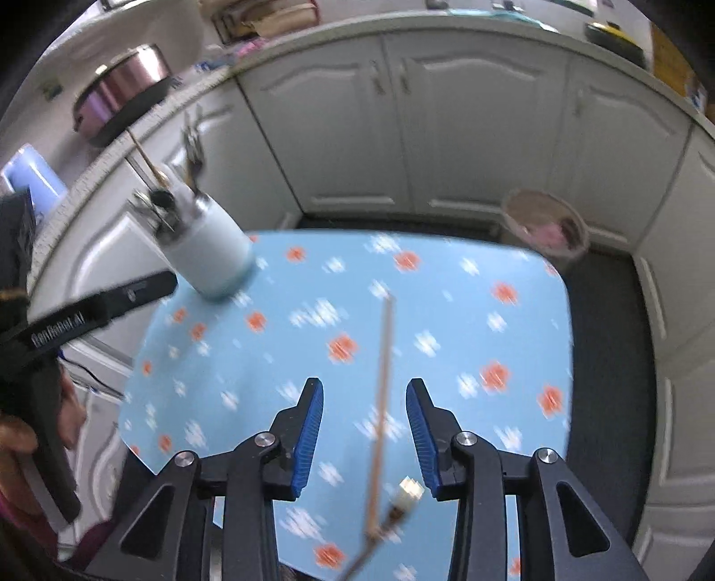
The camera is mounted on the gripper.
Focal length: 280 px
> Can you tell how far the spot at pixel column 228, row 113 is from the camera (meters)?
The depth is 0.576 m.
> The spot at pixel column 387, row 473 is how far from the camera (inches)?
8.3 in, roughly.
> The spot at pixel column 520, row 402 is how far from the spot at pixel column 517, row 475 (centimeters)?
18.6 cm or so.
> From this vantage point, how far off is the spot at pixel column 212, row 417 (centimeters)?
27.1 cm or so.
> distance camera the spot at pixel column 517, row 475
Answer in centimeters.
Somewhere near 6.1 cm.
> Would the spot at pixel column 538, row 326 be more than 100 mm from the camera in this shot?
Yes
